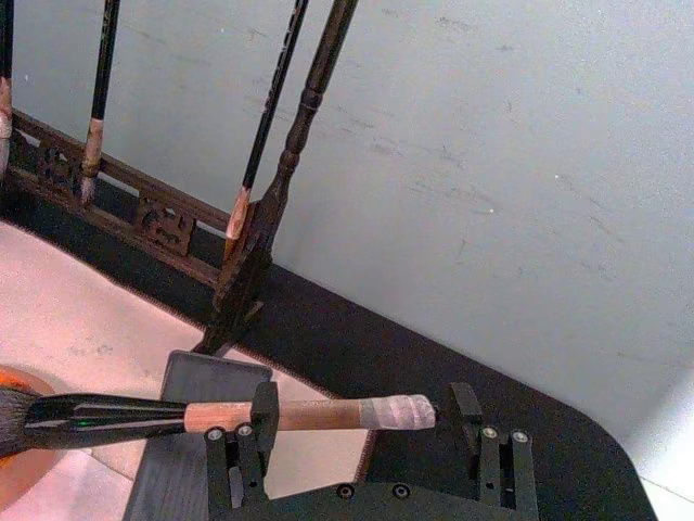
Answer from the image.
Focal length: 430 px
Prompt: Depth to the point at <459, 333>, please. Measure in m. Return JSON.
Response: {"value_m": 0.466}

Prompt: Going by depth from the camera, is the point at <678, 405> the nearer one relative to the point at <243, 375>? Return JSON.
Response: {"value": false}

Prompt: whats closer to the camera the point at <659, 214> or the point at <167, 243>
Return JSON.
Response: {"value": "point at <167, 243>"}

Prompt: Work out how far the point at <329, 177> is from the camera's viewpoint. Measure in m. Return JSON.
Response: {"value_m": 0.444}

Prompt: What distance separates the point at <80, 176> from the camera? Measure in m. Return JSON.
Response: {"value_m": 0.321}

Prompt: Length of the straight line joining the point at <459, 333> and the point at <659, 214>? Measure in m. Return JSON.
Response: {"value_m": 0.216}

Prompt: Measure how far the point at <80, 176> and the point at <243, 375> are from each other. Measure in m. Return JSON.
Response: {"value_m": 0.204}

